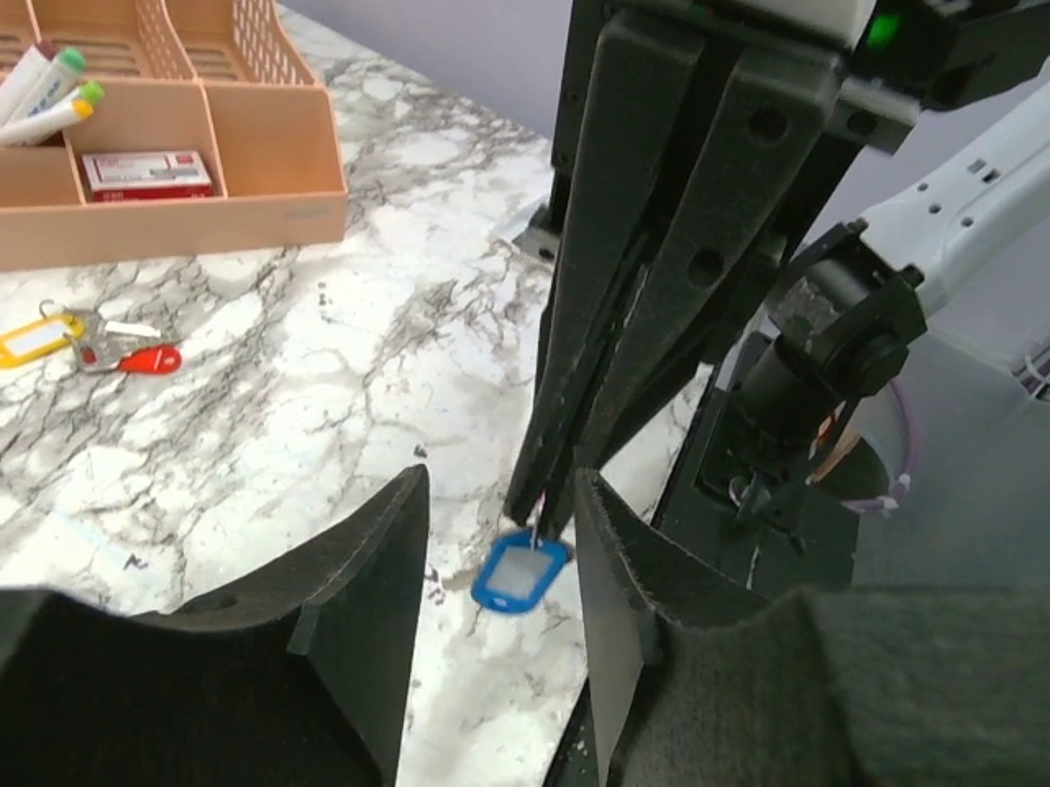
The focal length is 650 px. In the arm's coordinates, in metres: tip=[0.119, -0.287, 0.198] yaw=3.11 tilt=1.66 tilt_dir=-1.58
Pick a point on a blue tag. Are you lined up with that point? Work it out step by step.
Blue tag: at (519, 573)
Going straight down, the gripper lands at: (395, 737)
Gap right in the picture ≈ 0.017 m
Gap up in the picture ≈ 0.003 m
Picture right, in the arm's axes = (cos(yaw), sin(yaw)) = (cos(3.11), sin(3.11)) = (-1.000, 0.032)
Picture up, in the arm's axes = (-sin(yaw), cos(yaw)) = (-0.032, -1.000)
Move = gap right * picture right + gap up * picture up = 0.017 * (-1.000, 0.032) + 0.003 * (-0.032, -1.000) = (-0.017, -0.002) m
New position = tip + move = (0.119, -0.287) + (-0.017, -0.002) = (0.102, -0.289) m
Distance to move = sqrt((-0.017)^2 + (-0.002)^2) = 0.017 m
Lined up (within 0.02 m)? 0.017 < 0.02, so yes
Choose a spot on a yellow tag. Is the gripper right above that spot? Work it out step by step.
Yellow tag: at (50, 335)
Going straight down, the gripper lands at: (395, 737)
Gap right in the picture ≈ -0.221 m
Gap up in the picture ≈ 0.186 m
Picture right, in the arm's axes = (cos(yaw), sin(yaw)) = (cos(3.11), sin(3.11)) = (-1.000, 0.032)
Picture up, in the arm's axes = (-sin(yaw), cos(yaw)) = (-0.032, -1.000)
Move = gap right * picture right + gap up * picture up = -0.221 * (-1.000, 0.032) + 0.186 * (-0.032, -1.000) = (0.215, -0.193) m
New position = tip + move = (0.119, -0.287) + (0.215, -0.193) = (0.334, -0.480) m
Distance to move = sqrt(0.215^2 + (-0.193)^2) = 0.289 m
Lined up (within 0.02 m)? 0.289 >= 0.02, so no
